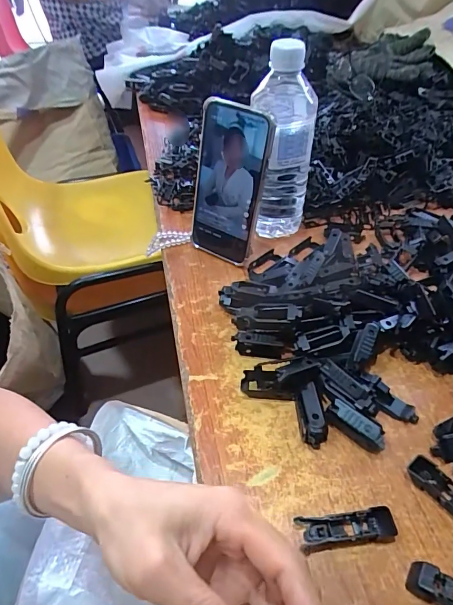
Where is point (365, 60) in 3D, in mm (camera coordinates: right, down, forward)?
(249, -431, 711)

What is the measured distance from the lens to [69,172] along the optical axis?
109.5 centimetres

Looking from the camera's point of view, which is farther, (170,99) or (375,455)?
(170,99)

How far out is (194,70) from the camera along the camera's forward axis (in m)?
0.736

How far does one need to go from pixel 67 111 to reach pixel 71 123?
30 millimetres

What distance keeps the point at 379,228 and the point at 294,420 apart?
295 millimetres

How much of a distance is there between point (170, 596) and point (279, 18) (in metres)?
1.009

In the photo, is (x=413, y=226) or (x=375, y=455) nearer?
(x=375, y=455)

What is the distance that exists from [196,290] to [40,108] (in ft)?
2.739

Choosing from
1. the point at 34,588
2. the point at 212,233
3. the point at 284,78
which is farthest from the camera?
the point at 212,233

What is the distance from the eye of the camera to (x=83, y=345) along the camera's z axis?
848 mm

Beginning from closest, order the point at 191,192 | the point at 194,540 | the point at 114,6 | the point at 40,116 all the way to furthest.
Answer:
the point at 194,540
the point at 191,192
the point at 40,116
the point at 114,6

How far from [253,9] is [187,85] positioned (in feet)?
0.833

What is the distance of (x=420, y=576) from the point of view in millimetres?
261

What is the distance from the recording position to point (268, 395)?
1.182 ft

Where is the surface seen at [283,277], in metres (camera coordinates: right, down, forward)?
(0.061, -0.027, 0.435)

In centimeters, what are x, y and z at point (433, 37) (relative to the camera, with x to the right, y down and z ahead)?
(34.8, -44.5, 67.0)

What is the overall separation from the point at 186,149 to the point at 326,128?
21.1 cm

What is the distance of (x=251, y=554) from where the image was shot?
0.594 ft

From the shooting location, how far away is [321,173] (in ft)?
1.785

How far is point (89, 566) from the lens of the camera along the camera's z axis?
0.357m

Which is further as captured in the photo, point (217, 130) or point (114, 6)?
point (114, 6)

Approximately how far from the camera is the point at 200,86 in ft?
2.336
